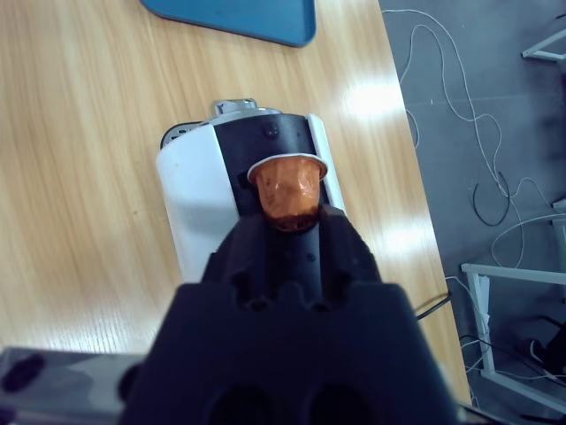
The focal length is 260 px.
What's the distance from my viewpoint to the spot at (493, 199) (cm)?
The spot at (493, 199) sits about 179.8 cm away.
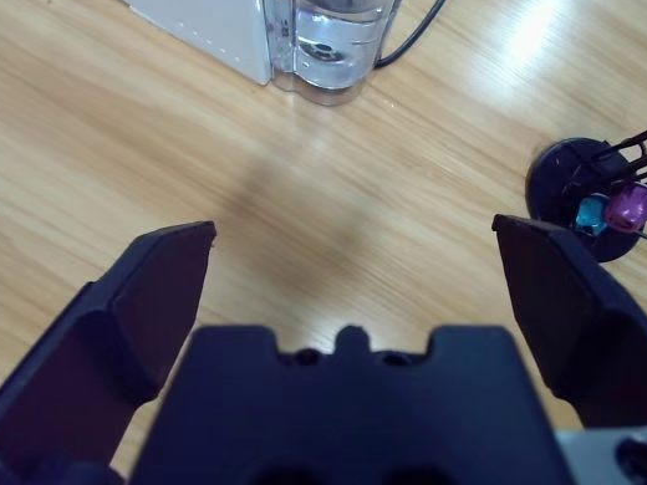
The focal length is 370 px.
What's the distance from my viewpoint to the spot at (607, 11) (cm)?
The spot at (607, 11) sits about 34.3 cm away.
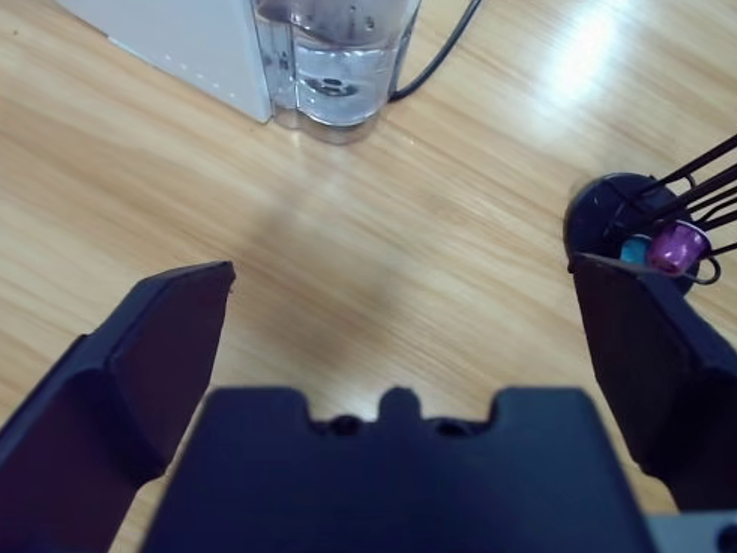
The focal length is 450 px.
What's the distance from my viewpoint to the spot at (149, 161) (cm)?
The spot at (149, 161) sits about 31.2 cm away.
